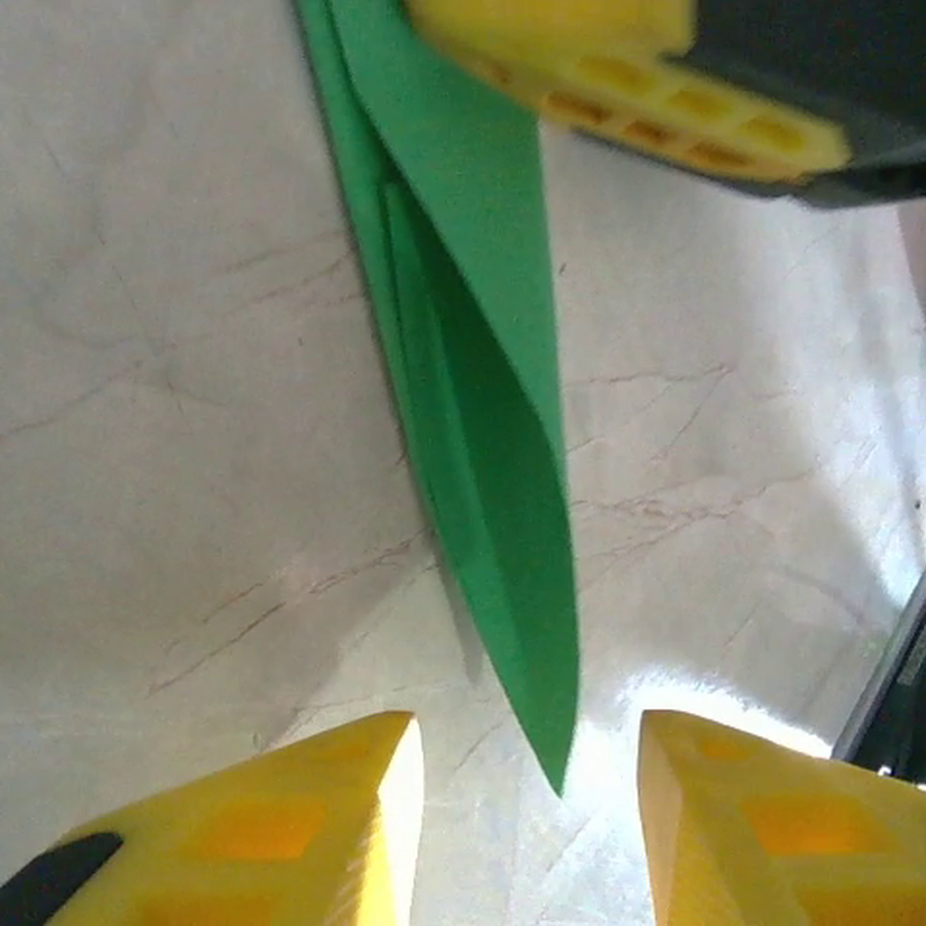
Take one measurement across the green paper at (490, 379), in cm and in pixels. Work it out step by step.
Real span ≈ 2.6 cm
Endpoints: (396, 402), (556, 364)
Span in pixels = sqrt((556 - 396)^2 + (402 - 364)^2) = 164 px
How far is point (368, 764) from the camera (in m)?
0.076
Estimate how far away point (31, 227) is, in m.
0.073
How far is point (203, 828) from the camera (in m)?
0.067
